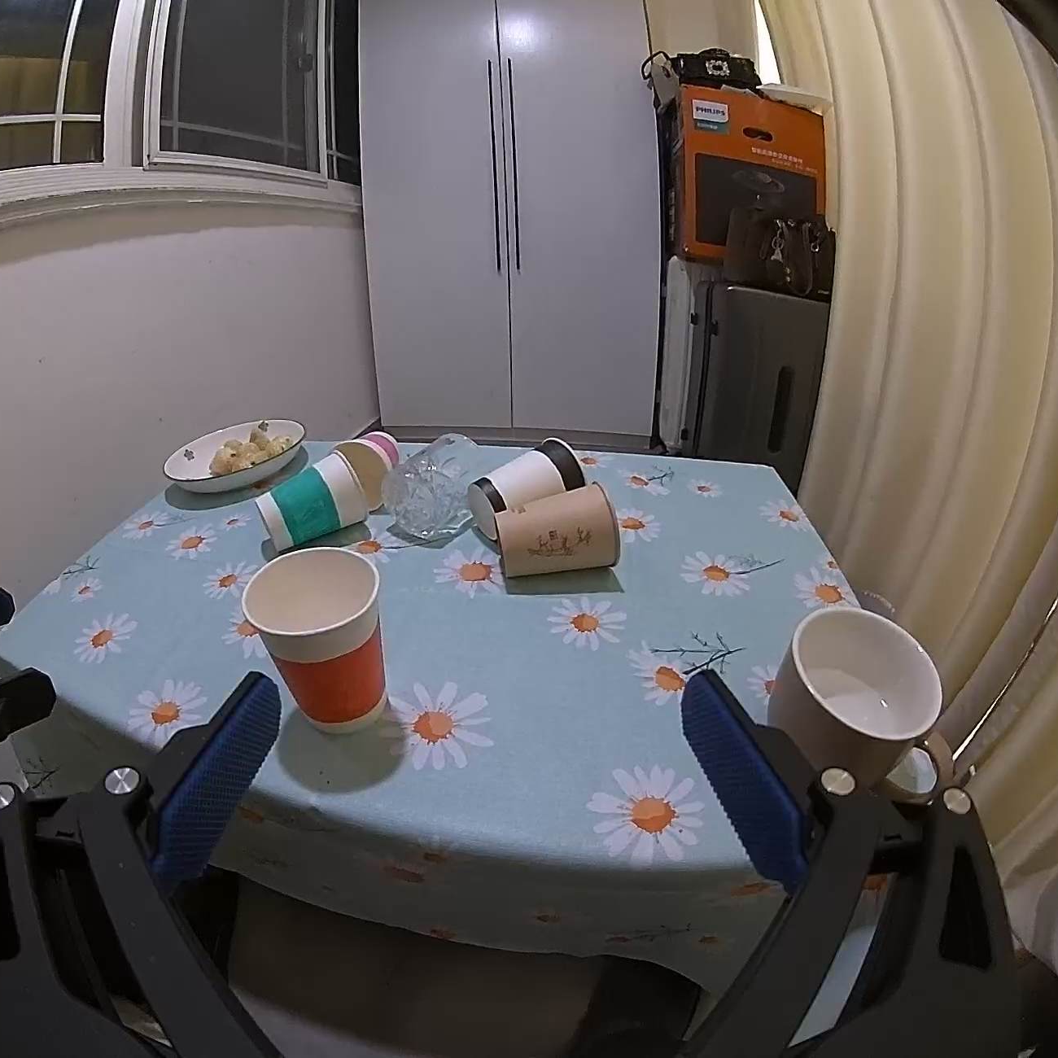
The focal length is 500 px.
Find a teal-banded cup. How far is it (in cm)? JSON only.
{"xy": [318, 501], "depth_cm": 42.8}
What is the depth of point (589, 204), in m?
1.29
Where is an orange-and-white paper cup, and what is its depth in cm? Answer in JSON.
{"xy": [313, 601], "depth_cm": 27.3}
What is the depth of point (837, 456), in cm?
98.1
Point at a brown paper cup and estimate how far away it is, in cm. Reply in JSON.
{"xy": [571, 531], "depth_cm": 36.4}
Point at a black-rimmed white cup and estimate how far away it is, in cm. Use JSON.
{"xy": [548, 468], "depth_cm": 43.0}
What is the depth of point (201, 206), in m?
0.79
